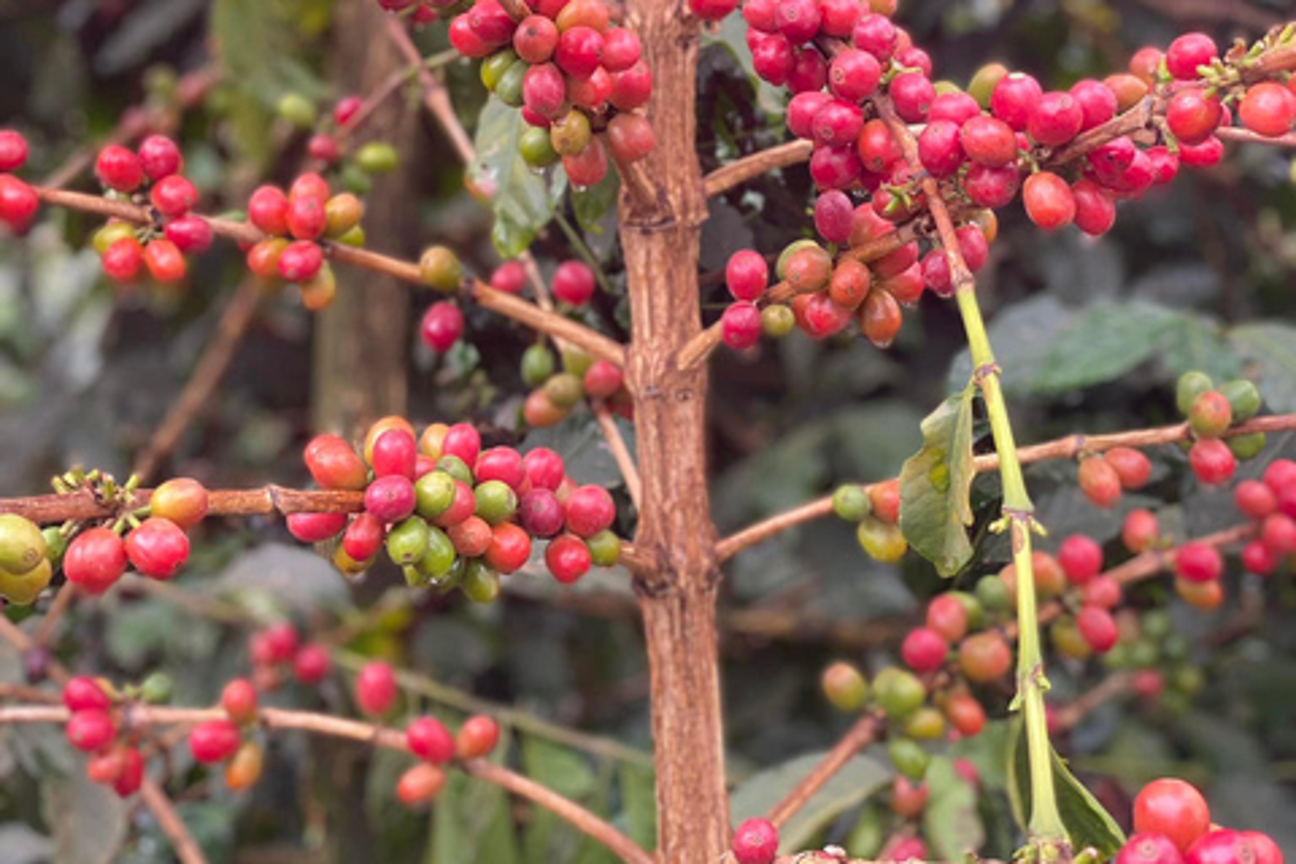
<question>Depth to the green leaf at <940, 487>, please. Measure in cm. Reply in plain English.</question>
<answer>In camera coordinates, the green leaf at <940, 487> has a depth of 47.1 cm.</answer>
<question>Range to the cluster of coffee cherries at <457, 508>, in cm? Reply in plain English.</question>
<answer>The depth of the cluster of coffee cherries at <457, 508> is 47.2 cm.</answer>
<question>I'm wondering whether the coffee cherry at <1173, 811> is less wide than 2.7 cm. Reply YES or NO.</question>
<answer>YES.</answer>
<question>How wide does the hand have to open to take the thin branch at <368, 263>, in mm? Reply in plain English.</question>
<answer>To fit around the thin branch at <368, 263>, the fingers should spread 5 mm.</answer>
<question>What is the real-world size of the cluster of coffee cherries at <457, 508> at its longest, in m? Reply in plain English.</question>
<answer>The span of the cluster of coffee cherries at <457, 508> along its longest direction is 0.076 m.</answer>
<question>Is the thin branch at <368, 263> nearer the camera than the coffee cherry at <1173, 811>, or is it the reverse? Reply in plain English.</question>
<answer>In the comparison between the thin branch at <368, 263> and the coffee cherry at <1173, 811>, the closer to the camera is the coffee cherry.</answer>
